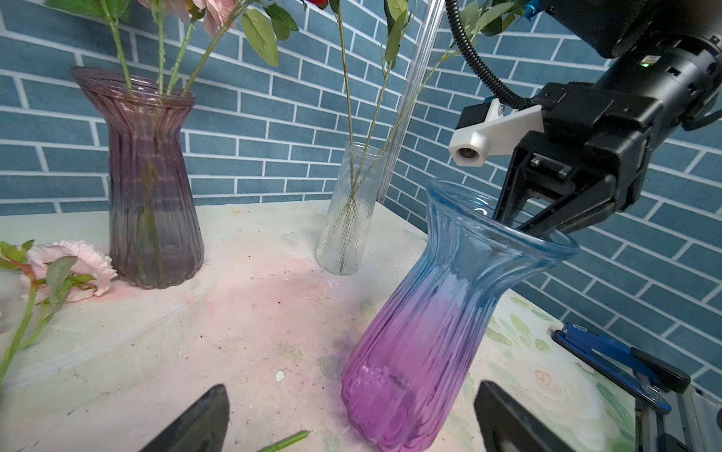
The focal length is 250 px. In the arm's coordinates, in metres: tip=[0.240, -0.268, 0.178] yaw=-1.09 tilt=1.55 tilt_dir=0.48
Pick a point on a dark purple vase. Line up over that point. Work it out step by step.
Dark purple vase: pixel (152, 195)
Going straight down, the gripper lands: below the image
Error right in the image ≈ -0.220 m
Error up in the image ≈ 0.218 m
Image right, in the arm's axes = (cos(yaw), sin(yaw)) = (cos(-1.09), sin(-1.09)) = (0.462, -0.887)
Image up, in the arm's axes = (-sin(yaw), cos(yaw)) = (0.887, 0.462)
Move = error right · image right + error up · image up = -0.220 · (0.462, -0.887) + 0.218 · (0.887, 0.462) = (0.092, 0.296) m
Target = tip + move = (0.240, -0.268) + (0.092, 0.296) = (0.332, 0.028) m
Distance to move = √(0.092² + 0.296²) = 0.310 m
Already lined up (within 0.02 m)? 0.310 ≥ 0.02, so no
